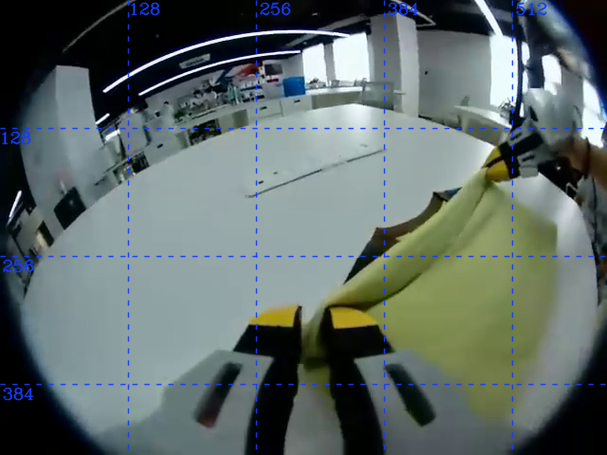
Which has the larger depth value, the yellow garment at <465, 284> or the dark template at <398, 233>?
The dark template
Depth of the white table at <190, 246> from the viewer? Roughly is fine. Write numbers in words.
Twenty-two centimetres
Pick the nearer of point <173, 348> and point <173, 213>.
Point <173, 348>
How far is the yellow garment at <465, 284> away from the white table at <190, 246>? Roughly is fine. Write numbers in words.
Thirty centimetres
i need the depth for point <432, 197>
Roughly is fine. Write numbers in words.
Twenty-three centimetres
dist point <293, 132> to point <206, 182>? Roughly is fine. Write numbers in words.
Thirty-one centimetres
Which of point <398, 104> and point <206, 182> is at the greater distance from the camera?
Point <398, 104>
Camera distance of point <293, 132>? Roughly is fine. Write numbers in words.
Fifty-five centimetres
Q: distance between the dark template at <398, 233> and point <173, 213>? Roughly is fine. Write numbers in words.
Thirty-four centimetres
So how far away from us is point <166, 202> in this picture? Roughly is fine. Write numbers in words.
Thirty-two centimetres
